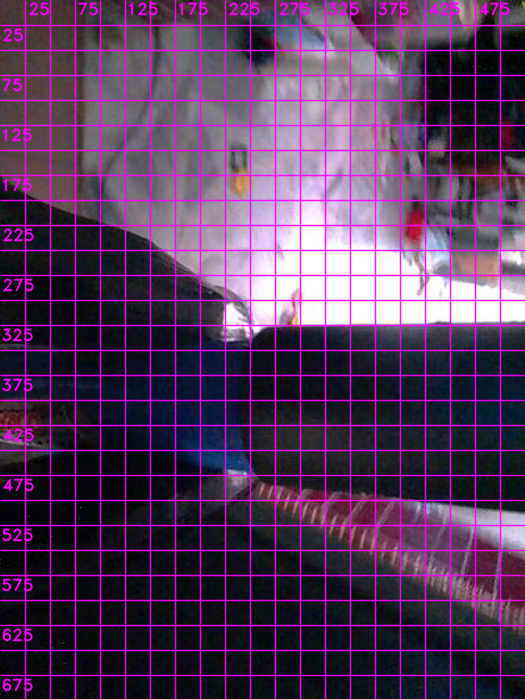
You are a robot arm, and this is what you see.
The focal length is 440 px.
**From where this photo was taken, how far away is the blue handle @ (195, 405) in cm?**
6.4

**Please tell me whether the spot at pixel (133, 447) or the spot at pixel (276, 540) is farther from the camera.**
spot at pixel (276, 540)

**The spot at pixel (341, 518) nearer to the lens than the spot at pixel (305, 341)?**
no

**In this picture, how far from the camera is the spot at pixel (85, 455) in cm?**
7.4

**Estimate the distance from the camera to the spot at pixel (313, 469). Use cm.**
6.1

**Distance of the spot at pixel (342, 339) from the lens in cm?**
6.1

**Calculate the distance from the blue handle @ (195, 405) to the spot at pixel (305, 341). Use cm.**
1.8

